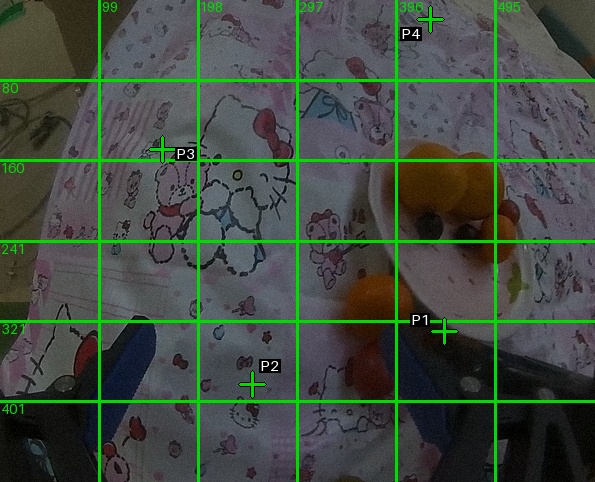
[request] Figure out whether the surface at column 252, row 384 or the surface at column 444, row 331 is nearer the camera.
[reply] It's the surface at column 252, row 384.
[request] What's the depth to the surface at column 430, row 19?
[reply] Looks like 43.4 centimeters.
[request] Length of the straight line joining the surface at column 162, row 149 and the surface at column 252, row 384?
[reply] Approximately 17.1 centimeters.
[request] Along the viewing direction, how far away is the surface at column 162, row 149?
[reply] It's 19.9 centimeters away.
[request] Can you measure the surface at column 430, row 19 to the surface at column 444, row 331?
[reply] Looks like 57.1 centimeters.
